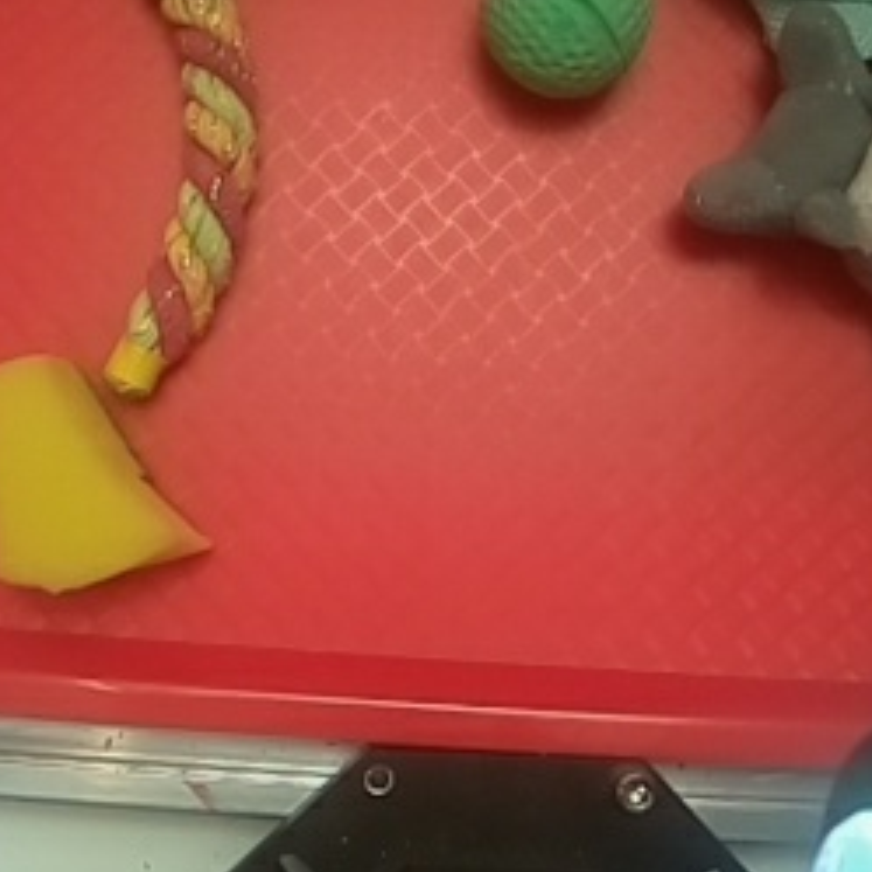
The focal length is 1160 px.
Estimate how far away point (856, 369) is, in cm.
28.4
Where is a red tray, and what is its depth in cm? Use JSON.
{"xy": [407, 569], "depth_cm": 28.3}
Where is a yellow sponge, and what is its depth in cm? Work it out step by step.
Pixel: (68, 478)
Opposite edges: (35, 359), (104, 579)
Span in the image = sqrt((104 - 35)^2 + (579 - 359)^2) = 231 px
Actual span ≈ 5.2 cm
Depth = focal length * actual span / span in the image = 1160 * 5.2 / 231 = 26.1 cm
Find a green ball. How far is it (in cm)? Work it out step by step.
Pixel: (565, 12)
Opposite edges: (485, 10), (653, 10)
Span in the image = 653 - 485 = 168 px
Actual span ≈ 3.9 cm
Depth = focal length * actual span / span in the image = 1160 * 3.9 / 168 = 26.9 cm
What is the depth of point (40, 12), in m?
0.30
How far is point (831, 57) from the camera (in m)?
0.27
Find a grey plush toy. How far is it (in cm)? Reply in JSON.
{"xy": [845, 176], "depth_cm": 25.8}
